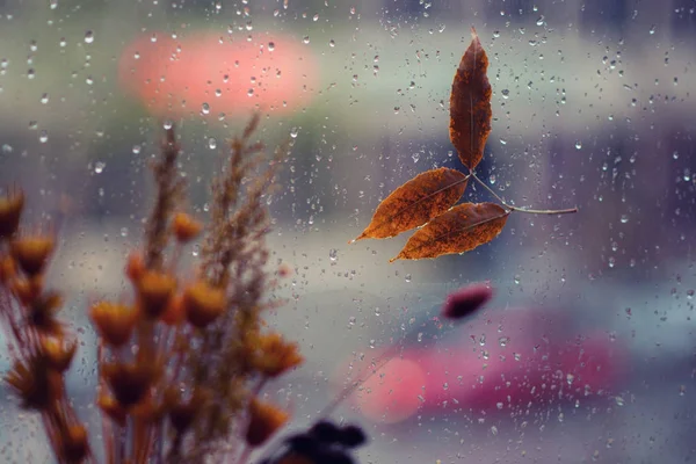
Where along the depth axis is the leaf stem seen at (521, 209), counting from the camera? 0.561 m.
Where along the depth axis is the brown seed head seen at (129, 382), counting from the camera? 0.464 m.
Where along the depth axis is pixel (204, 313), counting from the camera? 0.480 m.
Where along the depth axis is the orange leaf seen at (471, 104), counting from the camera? 0.531 m.
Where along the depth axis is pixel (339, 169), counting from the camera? 0.546 m.
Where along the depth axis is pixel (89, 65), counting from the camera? 0.520 m.
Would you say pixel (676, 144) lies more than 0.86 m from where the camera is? No.
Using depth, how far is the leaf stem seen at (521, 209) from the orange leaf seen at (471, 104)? 0.064 m.
